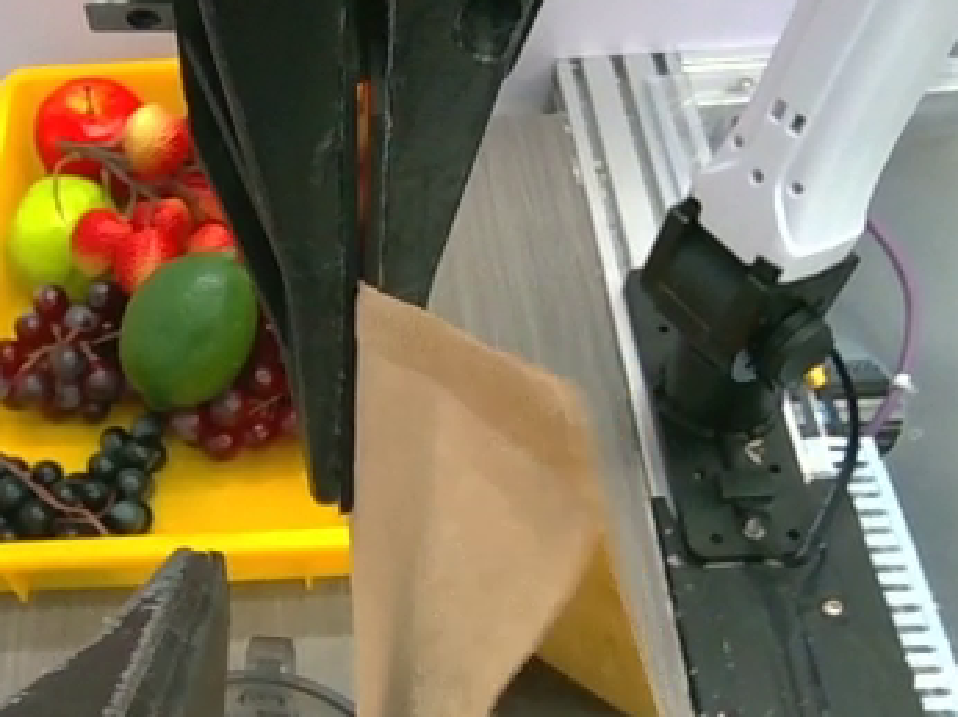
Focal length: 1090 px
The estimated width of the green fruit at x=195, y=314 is 67 millimetres.
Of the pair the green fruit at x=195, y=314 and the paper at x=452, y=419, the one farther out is the green fruit.
